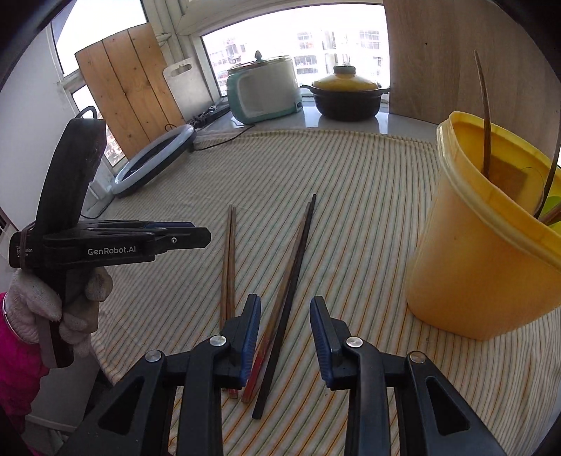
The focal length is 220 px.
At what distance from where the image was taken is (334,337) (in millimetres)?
81

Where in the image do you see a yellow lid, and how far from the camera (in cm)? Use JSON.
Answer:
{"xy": [345, 82], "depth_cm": 33.6}

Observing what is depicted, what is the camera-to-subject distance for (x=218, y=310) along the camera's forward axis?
19.5 cm

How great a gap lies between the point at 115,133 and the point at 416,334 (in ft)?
2.397

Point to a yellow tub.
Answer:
[491,246]

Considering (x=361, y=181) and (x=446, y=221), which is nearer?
(x=446, y=221)

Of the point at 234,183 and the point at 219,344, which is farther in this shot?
the point at 234,183

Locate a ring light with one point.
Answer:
[154, 158]

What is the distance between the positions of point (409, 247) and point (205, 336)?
221 mm

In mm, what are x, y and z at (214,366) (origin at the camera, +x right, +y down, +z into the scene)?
(-24, 43, 64)

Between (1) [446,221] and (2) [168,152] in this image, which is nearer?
(1) [446,221]

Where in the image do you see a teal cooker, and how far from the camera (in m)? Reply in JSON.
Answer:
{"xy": [261, 89], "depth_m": 0.395}

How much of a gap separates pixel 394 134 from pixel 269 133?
0.252m

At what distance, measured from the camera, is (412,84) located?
32.4 centimetres

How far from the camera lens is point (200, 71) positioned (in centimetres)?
54.8

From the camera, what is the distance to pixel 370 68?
41.7cm

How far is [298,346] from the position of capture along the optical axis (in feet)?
0.531

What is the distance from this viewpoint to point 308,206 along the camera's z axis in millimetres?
251

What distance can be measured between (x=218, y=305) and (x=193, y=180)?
24.8 centimetres

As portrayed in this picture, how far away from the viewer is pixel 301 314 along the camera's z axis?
0.587 feet

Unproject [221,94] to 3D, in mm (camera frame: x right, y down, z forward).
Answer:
(-234, -571, 662)
